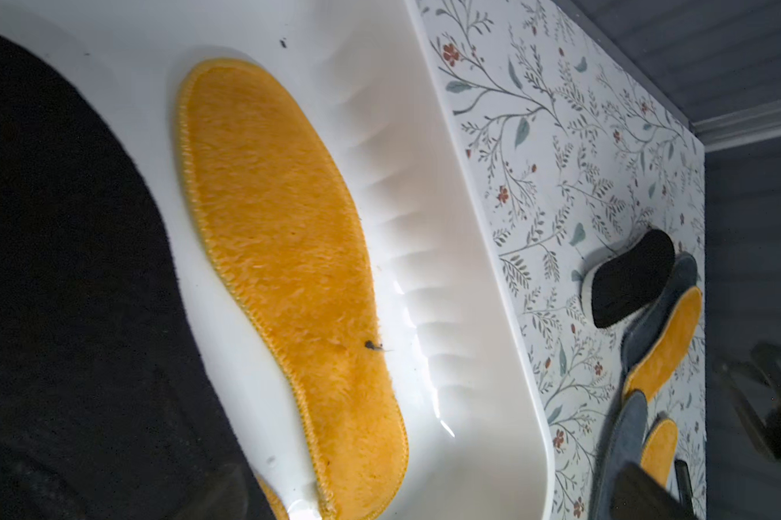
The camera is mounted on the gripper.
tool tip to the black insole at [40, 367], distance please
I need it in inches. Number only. 4.9
